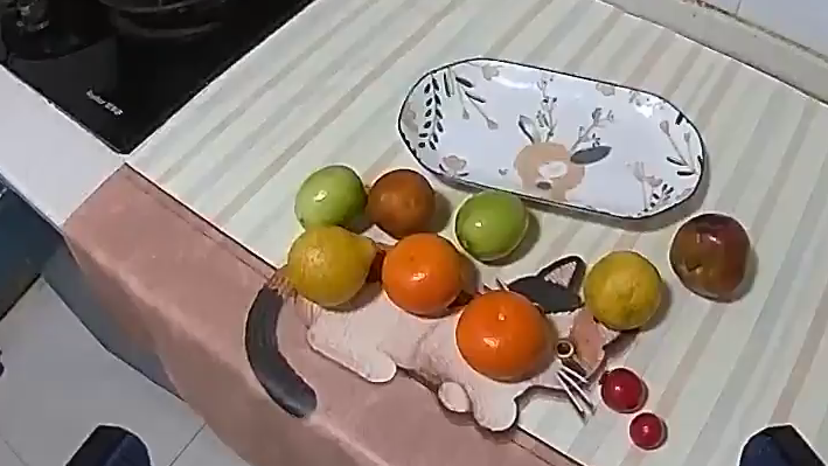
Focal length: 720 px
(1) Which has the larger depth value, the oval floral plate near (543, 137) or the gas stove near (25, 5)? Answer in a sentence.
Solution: Depth comparison of the oval floral plate near (543, 137) and the gas stove near (25, 5): the farther is the gas stove.
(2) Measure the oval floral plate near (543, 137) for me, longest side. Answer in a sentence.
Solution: The longest side of the oval floral plate near (543, 137) is approximately 28.3 cm.
